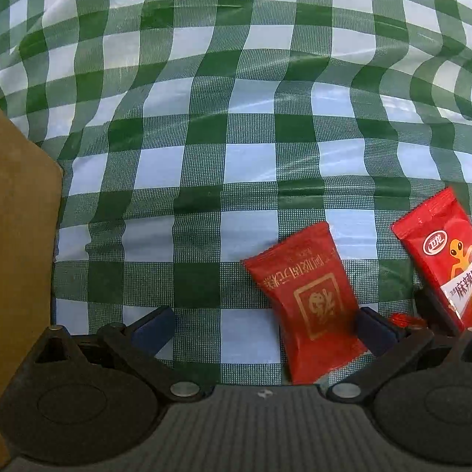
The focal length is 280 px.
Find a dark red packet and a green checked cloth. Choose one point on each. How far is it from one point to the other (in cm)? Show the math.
Dark red packet: pixel (305, 302), depth ≈ 13.9 cm
Green checked cloth: pixel (238, 142), depth ≈ 16.8 cm
Difference in the image plane ≈ 10.2 cm
Depth difference = 16.8 − 13.9 = 2.9 cm
Straight-line distance = √(difference in the image plane² + depth difference²) = √(10.2² + 2.9²) = 10.6 cm
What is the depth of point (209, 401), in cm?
5.4
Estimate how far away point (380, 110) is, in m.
0.180
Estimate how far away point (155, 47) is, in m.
0.156
